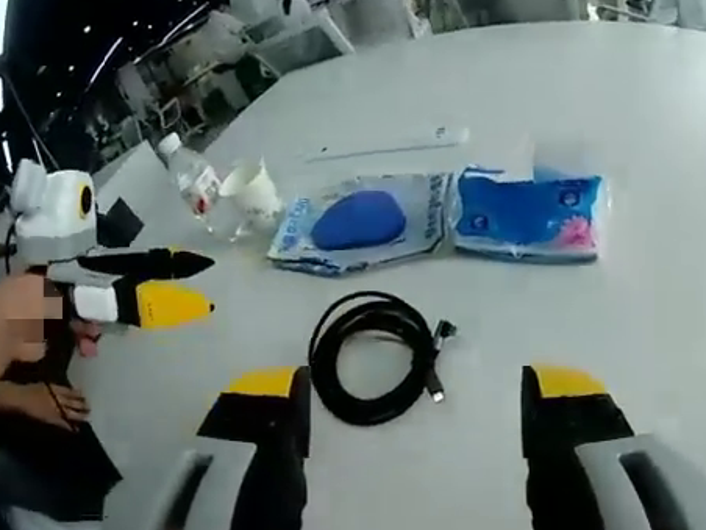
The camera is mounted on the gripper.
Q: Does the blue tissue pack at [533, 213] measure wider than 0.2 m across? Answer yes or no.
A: No
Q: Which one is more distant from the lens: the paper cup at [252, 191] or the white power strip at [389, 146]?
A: Of the paper cup at [252, 191] and the white power strip at [389, 146], the one farther from the camera is the white power strip.
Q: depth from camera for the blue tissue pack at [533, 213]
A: The camera sees the blue tissue pack at [533, 213] at a depth of 28.4 cm.
